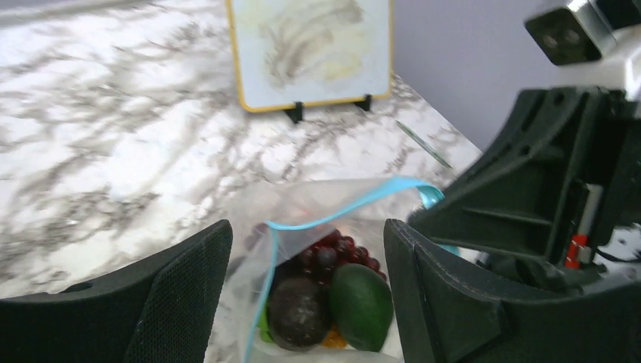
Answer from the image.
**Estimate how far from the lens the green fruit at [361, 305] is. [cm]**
Its depth is about 26.3 cm.

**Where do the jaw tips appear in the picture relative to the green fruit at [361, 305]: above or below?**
The jaw tips appear above the green fruit at [361, 305] in the picture.

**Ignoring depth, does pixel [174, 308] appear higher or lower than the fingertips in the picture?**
In the picture, pixel [174, 308] appears lower than the fingertips.

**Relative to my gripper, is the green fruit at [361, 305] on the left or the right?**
Should be right.

